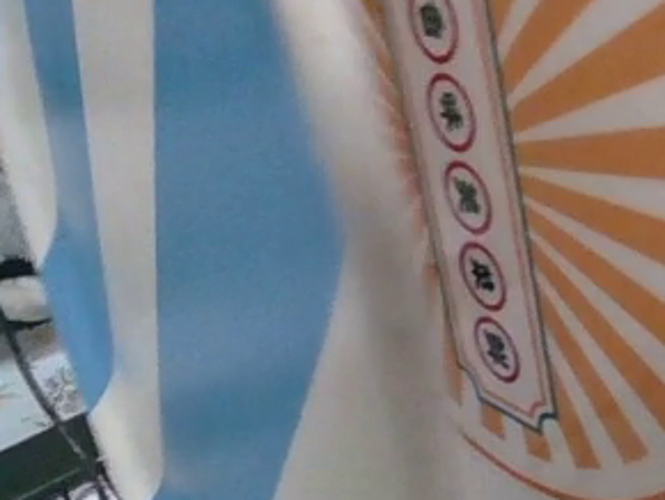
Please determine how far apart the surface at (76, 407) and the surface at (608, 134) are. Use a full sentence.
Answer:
The segment joining the surface at (76, 407) and the surface at (608, 134) has a length of 366 millimetres.
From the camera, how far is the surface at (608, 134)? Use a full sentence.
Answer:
Seen from the camera, the surface at (608, 134) lies at a depth of 109 millimetres.
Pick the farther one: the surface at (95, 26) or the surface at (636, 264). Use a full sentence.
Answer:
Of the surface at (95, 26) and the surface at (636, 264), the camera is farther from the surface at (95, 26).
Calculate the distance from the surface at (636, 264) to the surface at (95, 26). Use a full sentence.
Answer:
The distance separating the surface at (636, 264) and the surface at (95, 26) is roughly 85 millimetres.
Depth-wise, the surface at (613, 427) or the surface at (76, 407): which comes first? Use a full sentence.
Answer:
When the surface at (613, 427) and the surface at (76, 407) are compared by distance to the camera, the closer is the surface at (613, 427).
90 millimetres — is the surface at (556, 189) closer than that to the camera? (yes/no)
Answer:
no
